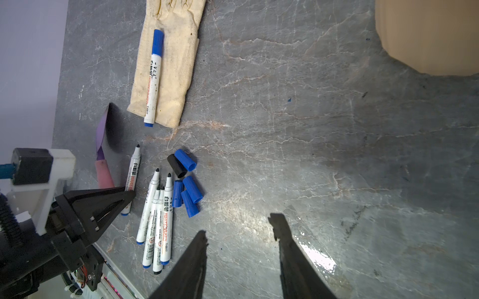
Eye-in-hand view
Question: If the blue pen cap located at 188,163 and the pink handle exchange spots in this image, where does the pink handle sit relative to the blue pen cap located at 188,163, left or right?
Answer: right

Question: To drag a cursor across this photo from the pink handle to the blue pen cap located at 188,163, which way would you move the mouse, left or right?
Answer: right

